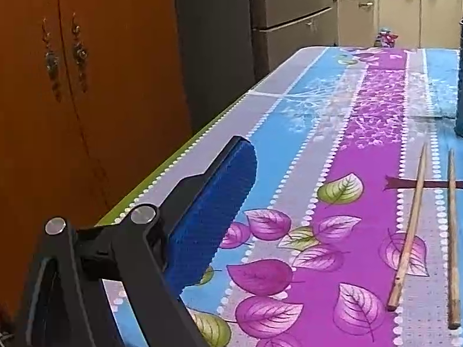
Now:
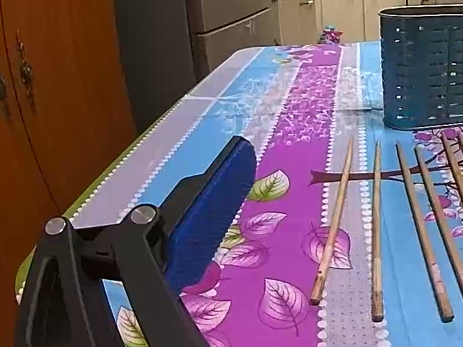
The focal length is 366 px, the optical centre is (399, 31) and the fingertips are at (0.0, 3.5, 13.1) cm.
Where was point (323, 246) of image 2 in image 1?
[399, 253]
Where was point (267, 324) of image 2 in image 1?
[342, 329]
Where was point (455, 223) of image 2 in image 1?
out of view
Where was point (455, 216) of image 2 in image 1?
out of view
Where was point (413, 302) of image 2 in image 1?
out of view
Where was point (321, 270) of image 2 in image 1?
[398, 277]
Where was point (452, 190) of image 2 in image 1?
out of view
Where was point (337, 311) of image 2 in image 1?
[414, 318]
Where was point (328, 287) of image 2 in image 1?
[405, 294]
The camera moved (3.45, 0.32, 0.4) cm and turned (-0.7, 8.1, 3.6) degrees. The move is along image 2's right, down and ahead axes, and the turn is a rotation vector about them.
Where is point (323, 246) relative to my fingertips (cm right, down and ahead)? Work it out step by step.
Match in image 1: (399, 253)
Lens distortion: too large to triangulate
Depth by eye ≈ 24.1 cm
Right of the camera ≈ -5.9 cm
Down from the camera ≈ 16.6 cm
From the fingertips = (right, down, depth) − fingertips = (-5.9, 16.6, 24.1) − (0.0, 3.5, 13.1) = (-5.9, 13.1, 11.0) cm
Between the fingers? no
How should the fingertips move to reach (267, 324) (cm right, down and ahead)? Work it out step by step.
Match in image 1: (342, 329)
Lens distortion: too large to triangulate
Depth by eye ≈ 16.1 cm
Right of the camera ≈ -8.3 cm
Down from the camera ≈ 18.3 cm
From the fingertips = (right, down, depth) − fingertips = (-8.3, 18.3, 16.1) − (0.0, 3.5, 13.1) = (-8.3, 14.8, 3.0) cm
Between the fingers? no
